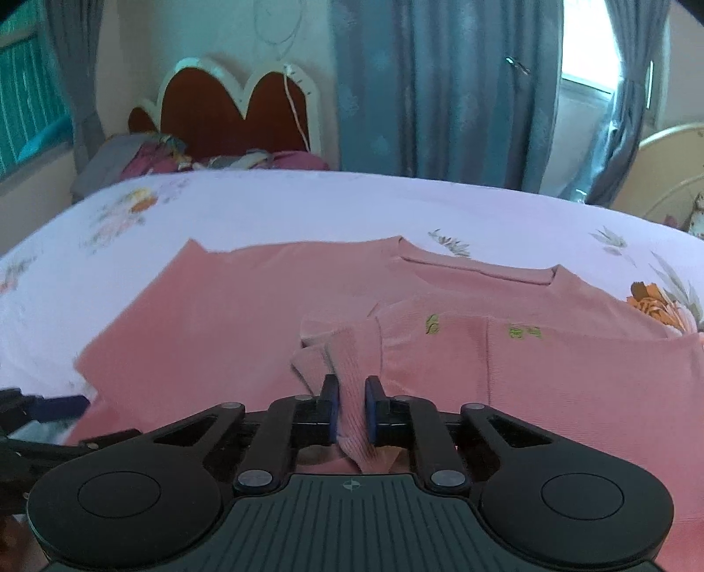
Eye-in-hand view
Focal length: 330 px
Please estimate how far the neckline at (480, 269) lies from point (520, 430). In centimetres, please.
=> 24.4 cm
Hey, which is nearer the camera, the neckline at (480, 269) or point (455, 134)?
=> The neckline at (480, 269)
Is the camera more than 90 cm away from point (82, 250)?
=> No
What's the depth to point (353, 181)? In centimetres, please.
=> 48.1 cm
